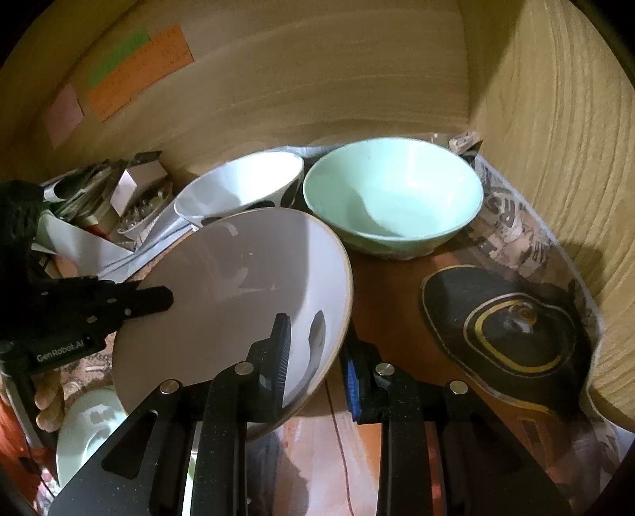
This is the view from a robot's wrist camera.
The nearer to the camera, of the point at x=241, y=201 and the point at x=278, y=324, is the point at x=278, y=324.
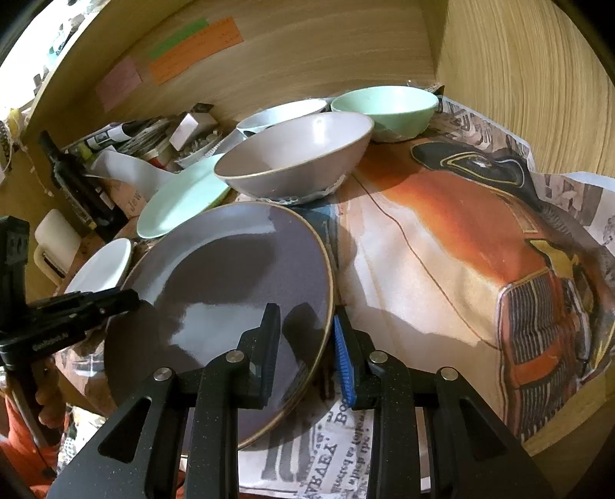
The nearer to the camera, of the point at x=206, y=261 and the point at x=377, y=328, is the point at x=377, y=328.
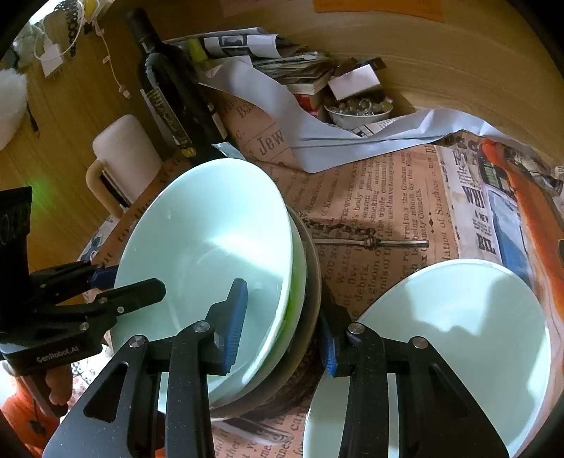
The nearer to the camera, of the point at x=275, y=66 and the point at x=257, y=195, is the point at x=257, y=195.
